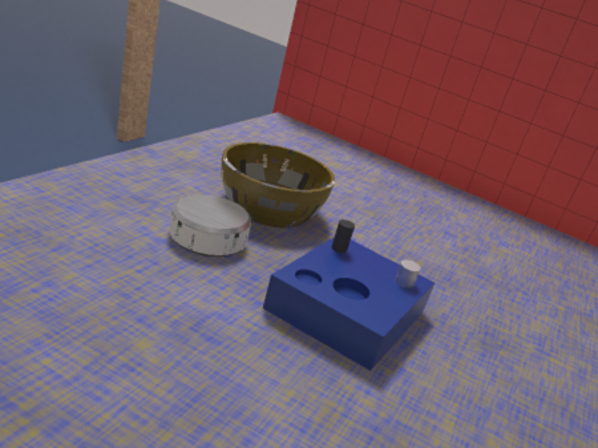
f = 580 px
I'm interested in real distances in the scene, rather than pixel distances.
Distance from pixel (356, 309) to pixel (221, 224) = 18.2 cm
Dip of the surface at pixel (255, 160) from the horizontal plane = 77 degrees
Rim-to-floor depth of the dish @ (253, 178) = 5.5 cm
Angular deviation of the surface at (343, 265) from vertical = 90 degrees
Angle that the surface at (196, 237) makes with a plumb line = 1 degree
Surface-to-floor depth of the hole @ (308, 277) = 0.6 cm
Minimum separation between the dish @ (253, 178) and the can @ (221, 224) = 1.7 cm
